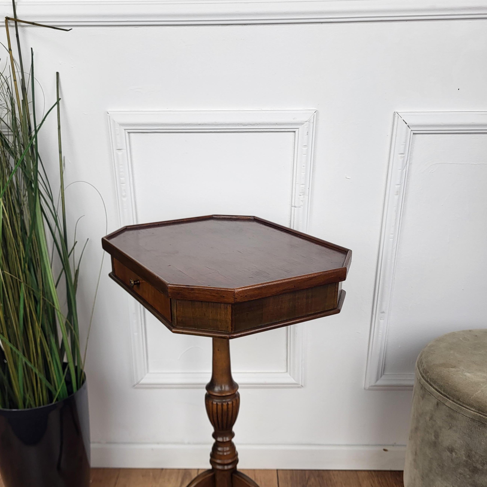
The spot at pixel (422,298) has a depth from the camera of 1.7 m.
The segment joining the white wall panel at pixel (223,187) and the dark glossy vase at pixel (44,462) has a length of 0.7 m.
The direct distance between the spot at pixel (197,20) and the spot at pixel (425,234) works out to 0.7 m.
Relative to the camera, the dark glossy vase at pixel (44,462) sits at a depth of 1.6 m.
The distance from the camera to the white wall panel at pixel (223,187) is 1.6 m.
The spot at pixel (52,386) and the spot at pixel (422,298) sit about 0.8 m from each other.
